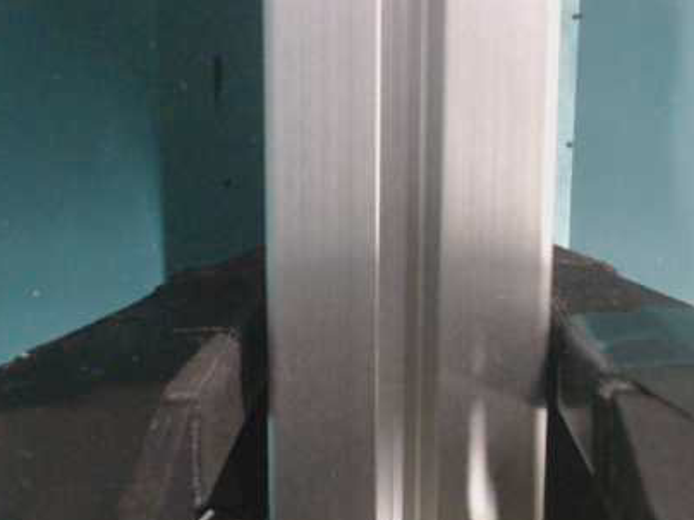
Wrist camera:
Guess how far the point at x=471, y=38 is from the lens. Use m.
0.110
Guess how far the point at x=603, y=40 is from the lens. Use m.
0.161
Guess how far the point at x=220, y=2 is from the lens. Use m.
0.163
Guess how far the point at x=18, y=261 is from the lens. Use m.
0.174
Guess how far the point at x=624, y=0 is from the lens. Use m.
0.159
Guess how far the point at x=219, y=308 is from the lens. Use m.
0.113
